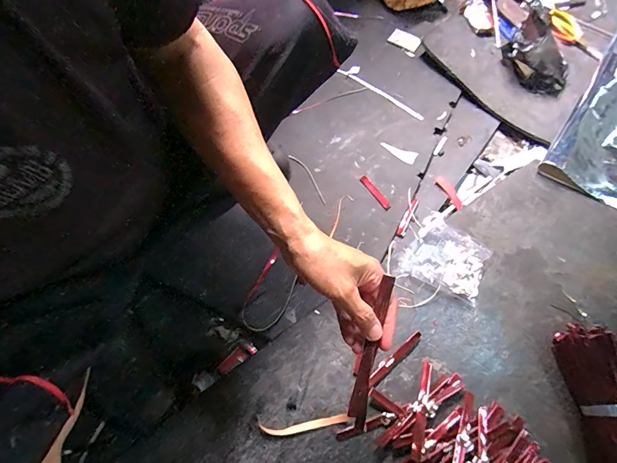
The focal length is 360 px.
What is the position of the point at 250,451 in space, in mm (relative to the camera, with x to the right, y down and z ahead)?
(-84, 318, 522)

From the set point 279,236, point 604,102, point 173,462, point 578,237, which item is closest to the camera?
point 279,236

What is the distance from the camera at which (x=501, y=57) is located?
0.894m

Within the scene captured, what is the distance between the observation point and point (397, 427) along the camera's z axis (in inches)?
20.97

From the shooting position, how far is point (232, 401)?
0.552 m

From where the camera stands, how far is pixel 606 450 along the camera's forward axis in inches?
20.39

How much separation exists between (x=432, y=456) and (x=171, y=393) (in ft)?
1.315

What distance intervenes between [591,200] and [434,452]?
0.575 metres

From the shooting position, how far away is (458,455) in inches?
19.90

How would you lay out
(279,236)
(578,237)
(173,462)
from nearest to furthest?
(279,236) → (173,462) → (578,237)

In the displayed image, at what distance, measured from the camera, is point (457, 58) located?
0.890 m

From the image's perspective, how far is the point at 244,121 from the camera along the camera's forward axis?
0.360 m

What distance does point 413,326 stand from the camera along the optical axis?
0.603 metres

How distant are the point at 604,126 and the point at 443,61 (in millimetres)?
376

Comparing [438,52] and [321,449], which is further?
[438,52]

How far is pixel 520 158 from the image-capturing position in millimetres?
806

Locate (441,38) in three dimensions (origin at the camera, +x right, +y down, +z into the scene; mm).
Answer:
(331, -479, 898)

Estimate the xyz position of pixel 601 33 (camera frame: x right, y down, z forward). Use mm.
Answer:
(814, -550, 1005)

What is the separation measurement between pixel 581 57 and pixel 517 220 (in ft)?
1.977

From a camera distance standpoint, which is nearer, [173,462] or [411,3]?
[173,462]

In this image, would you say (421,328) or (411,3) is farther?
(411,3)

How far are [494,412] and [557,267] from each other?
0.979 feet

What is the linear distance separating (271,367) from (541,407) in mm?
411
